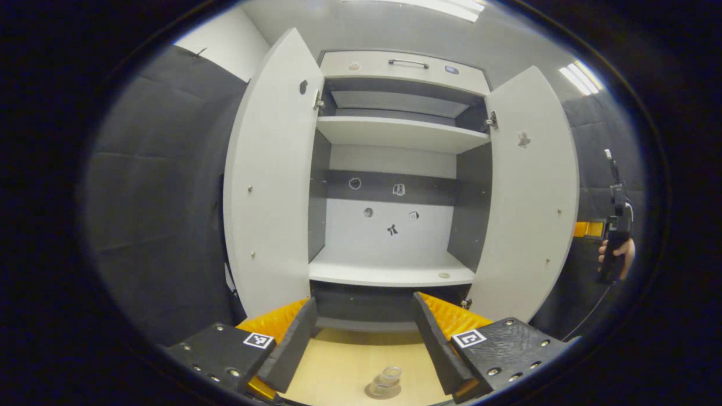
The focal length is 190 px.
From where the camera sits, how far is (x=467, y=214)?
54.8 cm

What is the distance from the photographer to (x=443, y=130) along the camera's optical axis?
1.463 ft

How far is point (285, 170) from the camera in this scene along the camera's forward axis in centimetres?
30.8

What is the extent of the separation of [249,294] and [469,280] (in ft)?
1.694

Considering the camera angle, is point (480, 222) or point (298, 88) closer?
point (298, 88)

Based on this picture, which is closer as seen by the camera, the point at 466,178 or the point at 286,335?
the point at 286,335

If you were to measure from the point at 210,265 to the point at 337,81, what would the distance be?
3.626ft

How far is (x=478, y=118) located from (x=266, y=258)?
69.5 centimetres

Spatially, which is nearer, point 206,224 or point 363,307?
point 363,307

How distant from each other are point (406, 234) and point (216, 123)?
121.4 cm

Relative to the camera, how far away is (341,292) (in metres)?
0.650

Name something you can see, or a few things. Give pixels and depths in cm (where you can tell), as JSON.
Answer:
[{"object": "white cabinet", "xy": [398, 70], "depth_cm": 39.9}, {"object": "small clear bottle", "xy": [390, 376]}]

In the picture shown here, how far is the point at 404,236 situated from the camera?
69.9 cm

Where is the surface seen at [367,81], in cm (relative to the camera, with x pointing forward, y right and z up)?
(44.5, 1.9, 40.7)

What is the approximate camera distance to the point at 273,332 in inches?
3.12

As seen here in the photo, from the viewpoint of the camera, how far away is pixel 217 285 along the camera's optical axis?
710 millimetres

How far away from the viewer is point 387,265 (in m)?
0.548

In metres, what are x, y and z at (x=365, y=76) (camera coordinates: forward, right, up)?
(0.412, 0.013, 0.403)
